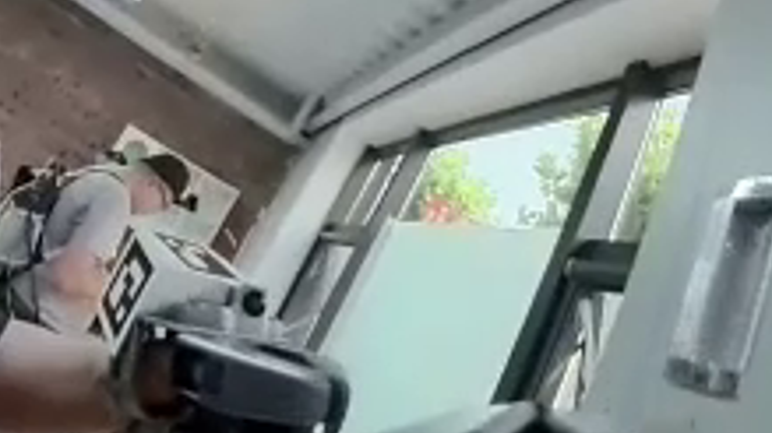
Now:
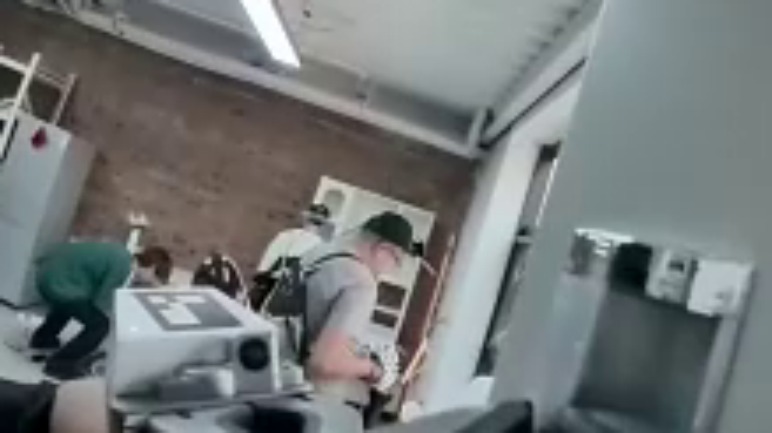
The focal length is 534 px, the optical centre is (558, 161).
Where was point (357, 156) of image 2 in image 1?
[171, 112]
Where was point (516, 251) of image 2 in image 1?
[318, 246]
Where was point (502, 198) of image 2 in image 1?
[315, 191]
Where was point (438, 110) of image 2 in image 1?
[268, 86]
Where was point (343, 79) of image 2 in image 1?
[179, 26]
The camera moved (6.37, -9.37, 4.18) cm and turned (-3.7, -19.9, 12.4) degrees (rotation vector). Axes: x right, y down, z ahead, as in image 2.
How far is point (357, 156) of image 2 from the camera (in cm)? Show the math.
Same point in image 1: (171, 112)
Lens distortion: too large to triangulate
Estimated depth ~ 431.7 cm
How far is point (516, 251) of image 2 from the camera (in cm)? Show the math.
Same point in image 1: (318, 246)
Lens distortion: too large to triangulate
Estimated depth ~ 369.5 cm
